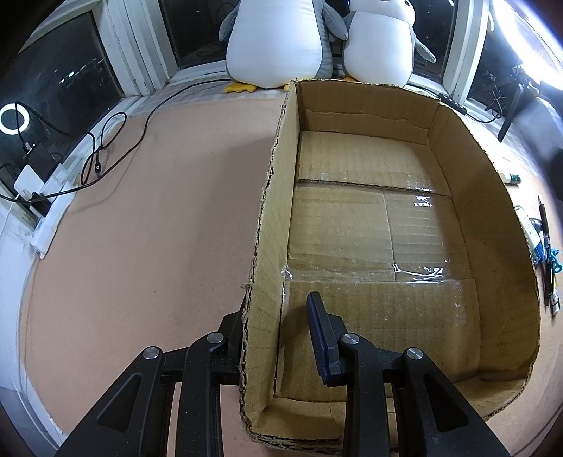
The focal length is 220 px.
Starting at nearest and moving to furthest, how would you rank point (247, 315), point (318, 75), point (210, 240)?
point (247, 315) → point (210, 240) → point (318, 75)

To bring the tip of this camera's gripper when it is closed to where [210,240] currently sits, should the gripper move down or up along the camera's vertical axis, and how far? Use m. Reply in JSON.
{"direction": "up", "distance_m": 0.034}

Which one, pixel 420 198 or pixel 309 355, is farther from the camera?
pixel 420 198

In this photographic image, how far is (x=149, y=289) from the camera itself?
14.7 centimetres

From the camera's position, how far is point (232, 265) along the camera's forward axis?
15.3 centimetres

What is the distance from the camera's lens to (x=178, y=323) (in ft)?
0.441

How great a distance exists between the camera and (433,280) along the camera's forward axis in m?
0.128

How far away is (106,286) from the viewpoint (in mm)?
150

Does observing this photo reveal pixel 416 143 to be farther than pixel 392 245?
Yes

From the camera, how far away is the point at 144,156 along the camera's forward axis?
234 mm

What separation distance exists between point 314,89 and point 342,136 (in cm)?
5.8

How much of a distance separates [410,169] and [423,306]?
0.131 metres

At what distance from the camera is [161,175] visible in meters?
0.208

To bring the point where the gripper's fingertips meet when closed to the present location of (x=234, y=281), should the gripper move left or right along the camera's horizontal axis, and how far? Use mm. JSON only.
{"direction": "left", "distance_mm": 34}

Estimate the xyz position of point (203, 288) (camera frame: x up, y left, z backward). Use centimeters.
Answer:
(-3.6, 5.8, -14.6)

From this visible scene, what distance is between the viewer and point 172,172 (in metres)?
0.207

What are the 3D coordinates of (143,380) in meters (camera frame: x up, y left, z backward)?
(-0.047, 0.046, -0.049)

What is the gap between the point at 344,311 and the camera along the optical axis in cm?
12.6

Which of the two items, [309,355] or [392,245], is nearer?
[309,355]

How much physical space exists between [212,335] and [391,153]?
22.1 cm

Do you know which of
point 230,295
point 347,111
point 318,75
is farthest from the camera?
point 318,75

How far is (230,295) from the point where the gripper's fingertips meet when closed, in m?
0.038

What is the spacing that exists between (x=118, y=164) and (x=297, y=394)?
1.145 feet

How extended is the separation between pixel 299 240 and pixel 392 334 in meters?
0.091

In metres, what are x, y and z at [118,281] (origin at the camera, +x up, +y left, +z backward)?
(-0.038, 0.149, -0.152)

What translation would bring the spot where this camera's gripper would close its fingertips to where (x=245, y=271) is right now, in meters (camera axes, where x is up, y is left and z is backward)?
(0.012, 0.027, -0.019)

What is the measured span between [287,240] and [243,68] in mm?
297
